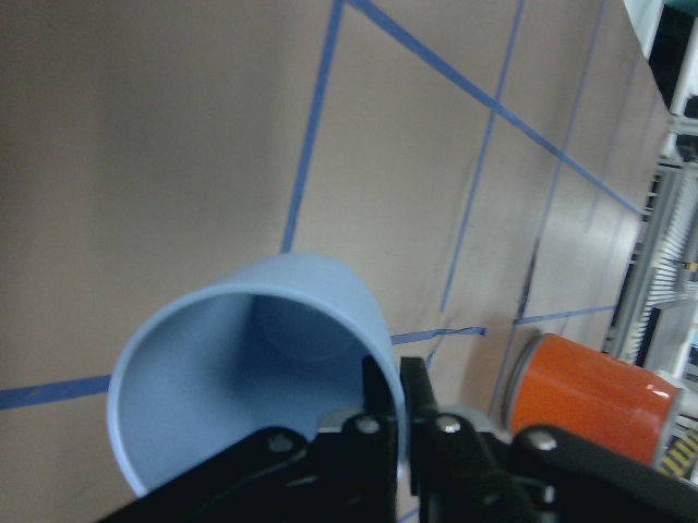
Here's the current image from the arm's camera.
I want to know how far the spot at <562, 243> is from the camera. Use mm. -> roughly 775 mm
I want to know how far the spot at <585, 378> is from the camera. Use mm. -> roughly 713 mm
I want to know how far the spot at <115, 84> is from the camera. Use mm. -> roughly 217 mm
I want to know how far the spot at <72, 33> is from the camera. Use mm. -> roughly 199 mm
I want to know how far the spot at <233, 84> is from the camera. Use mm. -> roughly 262 mm
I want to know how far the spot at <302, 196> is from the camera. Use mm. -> roughly 323 mm
